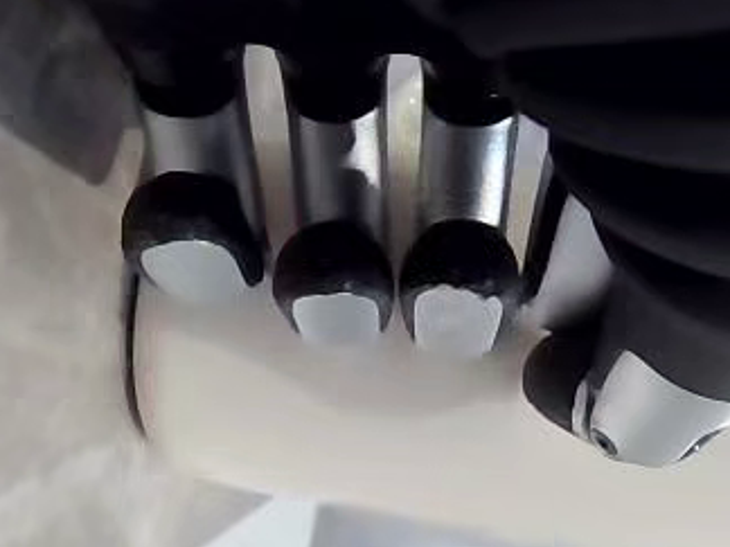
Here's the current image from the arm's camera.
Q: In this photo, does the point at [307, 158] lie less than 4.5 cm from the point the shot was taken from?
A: no
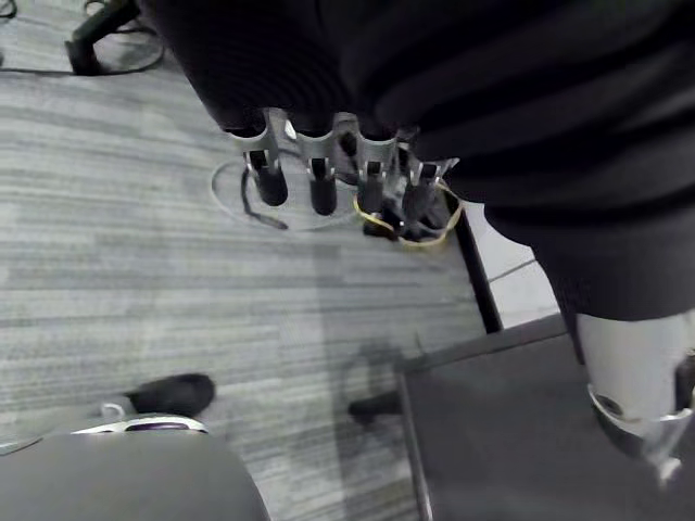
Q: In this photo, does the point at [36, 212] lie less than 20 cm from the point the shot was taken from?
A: no
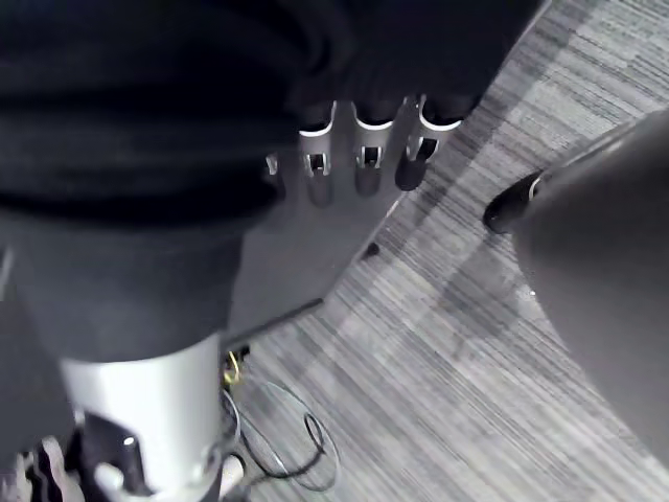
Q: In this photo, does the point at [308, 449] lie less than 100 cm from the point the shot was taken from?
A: yes
